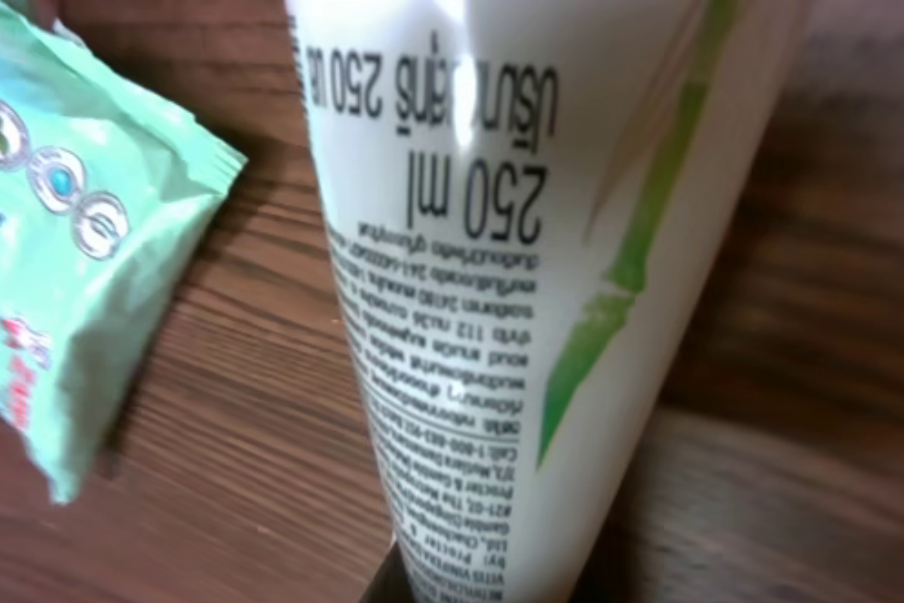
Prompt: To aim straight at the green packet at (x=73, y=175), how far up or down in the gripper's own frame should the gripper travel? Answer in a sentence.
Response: You need 48 mm up.

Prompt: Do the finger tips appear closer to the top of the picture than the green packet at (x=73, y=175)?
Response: No.

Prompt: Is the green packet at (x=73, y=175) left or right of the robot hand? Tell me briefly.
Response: The green packet at (x=73, y=175)? left.

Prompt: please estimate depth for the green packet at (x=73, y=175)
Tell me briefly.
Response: 126 mm from the camera.

